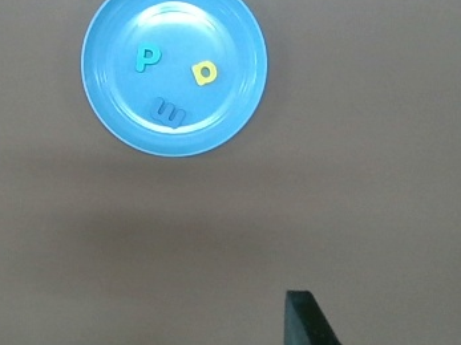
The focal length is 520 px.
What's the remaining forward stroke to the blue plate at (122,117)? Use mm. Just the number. 403
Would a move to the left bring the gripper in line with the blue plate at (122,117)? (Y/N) Y
